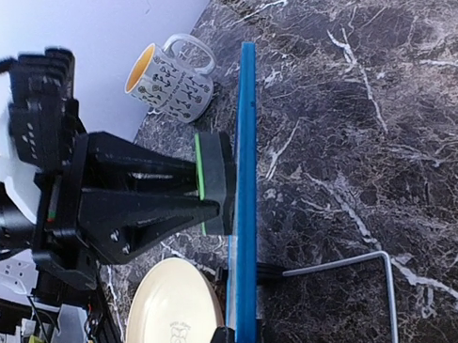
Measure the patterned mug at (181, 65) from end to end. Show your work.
Real span ≈ 12.2 cm
Opposite edges: (159, 110), (195, 37)
Span in pixels = √((195 − 159)² + (110 − 37)²) = 81 px
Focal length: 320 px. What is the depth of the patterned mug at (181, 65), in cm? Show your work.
Distance = focal length × real span / span in pixels = 320 × 12.2 / 81 = 48.2 cm
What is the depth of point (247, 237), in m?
0.094
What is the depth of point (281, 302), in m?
0.269
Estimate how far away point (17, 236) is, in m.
0.170
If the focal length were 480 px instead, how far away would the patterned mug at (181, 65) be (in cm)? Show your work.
Distance = focal length × real span / span in pixels = 480 × 12.2 / 81 = 72.3 cm
